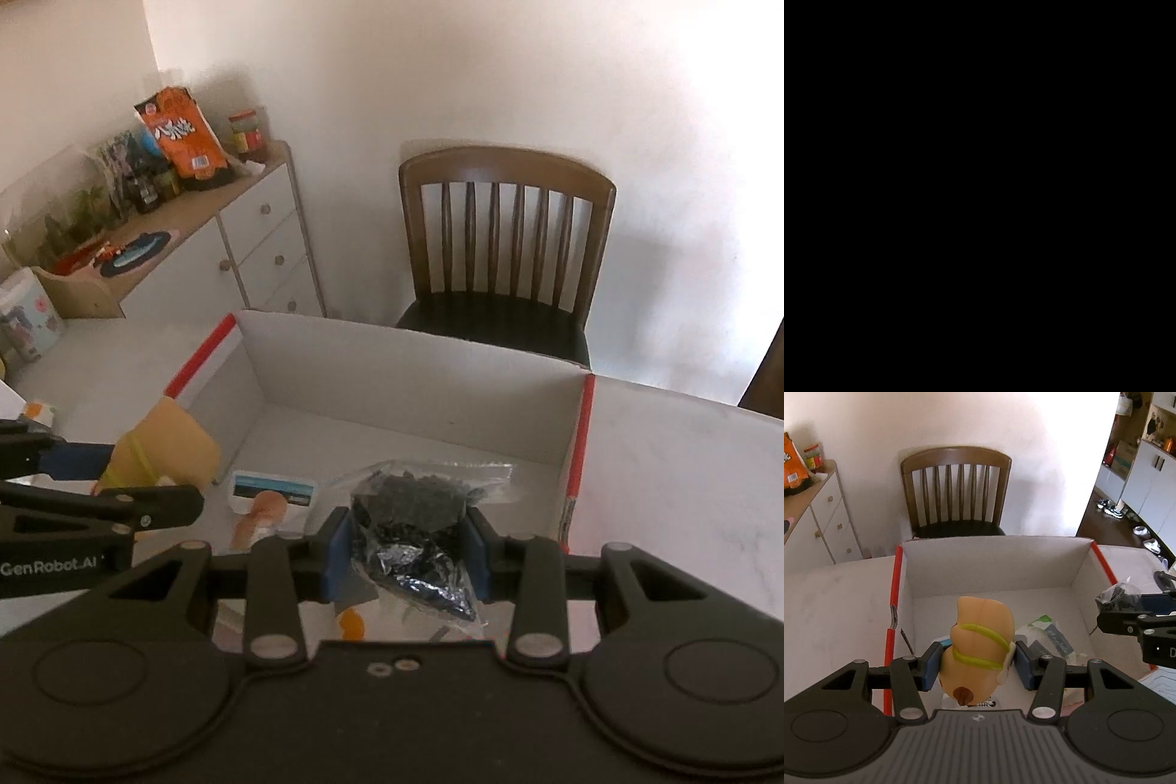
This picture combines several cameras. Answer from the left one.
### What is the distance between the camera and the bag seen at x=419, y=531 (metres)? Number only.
0.125

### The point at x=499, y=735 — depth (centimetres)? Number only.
3.9

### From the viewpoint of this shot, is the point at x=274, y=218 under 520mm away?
no

